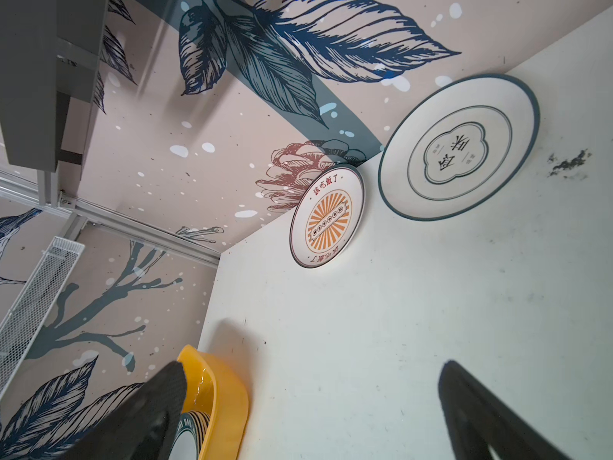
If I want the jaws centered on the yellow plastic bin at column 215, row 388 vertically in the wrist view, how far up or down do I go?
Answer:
Down: 29.4 cm
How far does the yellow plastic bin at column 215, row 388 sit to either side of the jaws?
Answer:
Left: 14.4 cm
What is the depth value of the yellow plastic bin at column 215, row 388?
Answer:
Roughly 39.1 cm
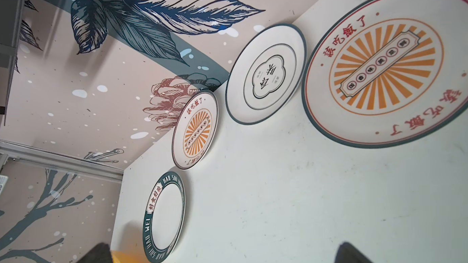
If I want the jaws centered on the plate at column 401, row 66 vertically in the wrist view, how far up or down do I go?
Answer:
Up: 3.0 cm
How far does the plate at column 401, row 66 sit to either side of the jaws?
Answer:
Right: 19.5 cm
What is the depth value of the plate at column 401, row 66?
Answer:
Roughly 24.5 cm
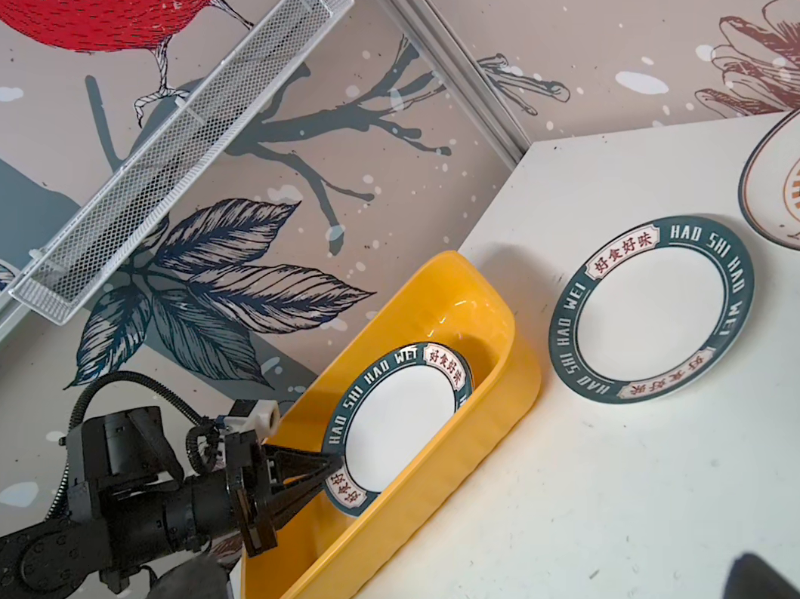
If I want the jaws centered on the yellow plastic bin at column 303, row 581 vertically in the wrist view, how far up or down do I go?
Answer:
Down: 31.0 cm
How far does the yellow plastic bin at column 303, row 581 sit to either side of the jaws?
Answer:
Left: 14.0 cm
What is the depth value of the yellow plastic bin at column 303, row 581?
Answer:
Roughly 42.7 cm
